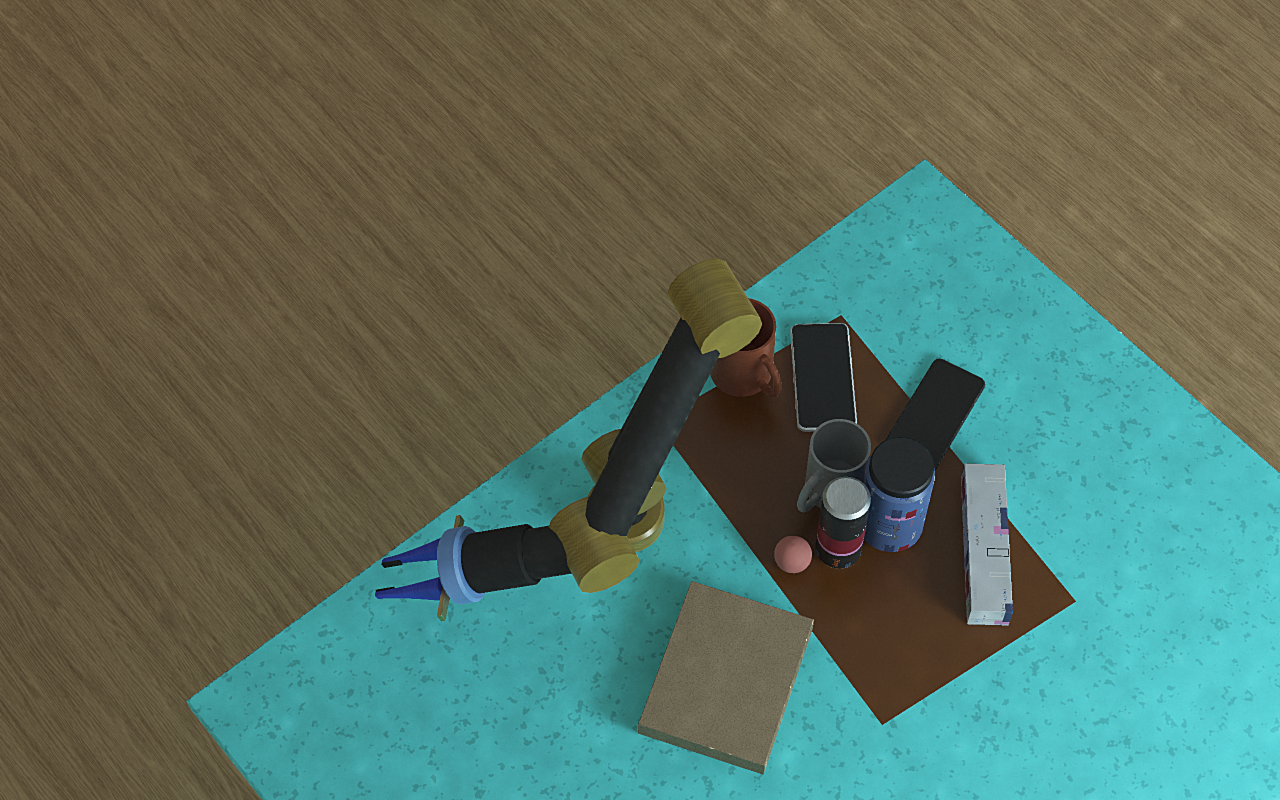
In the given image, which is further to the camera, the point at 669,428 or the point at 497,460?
the point at 497,460

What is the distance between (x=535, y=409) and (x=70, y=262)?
0.791m

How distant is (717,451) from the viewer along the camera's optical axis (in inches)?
99.43

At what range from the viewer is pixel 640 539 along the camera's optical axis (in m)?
2.435

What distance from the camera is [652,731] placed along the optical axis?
2.331m

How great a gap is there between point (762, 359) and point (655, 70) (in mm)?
1195

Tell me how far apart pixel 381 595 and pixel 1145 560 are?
87.1 cm

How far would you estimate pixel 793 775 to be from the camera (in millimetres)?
2328

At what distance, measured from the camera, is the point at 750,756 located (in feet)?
7.569

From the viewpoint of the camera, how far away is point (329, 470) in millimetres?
3198

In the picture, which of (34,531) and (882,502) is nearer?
(882,502)

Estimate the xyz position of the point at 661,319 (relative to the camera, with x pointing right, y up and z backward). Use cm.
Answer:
(3.3, 12.5, -332.3)

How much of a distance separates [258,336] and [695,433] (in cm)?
102.7

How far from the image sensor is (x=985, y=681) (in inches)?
93.68

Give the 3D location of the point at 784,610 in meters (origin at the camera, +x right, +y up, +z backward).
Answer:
(0.162, -0.235, -2.391)

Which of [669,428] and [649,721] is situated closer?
[669,428]

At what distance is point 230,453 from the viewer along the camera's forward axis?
10.544 ft
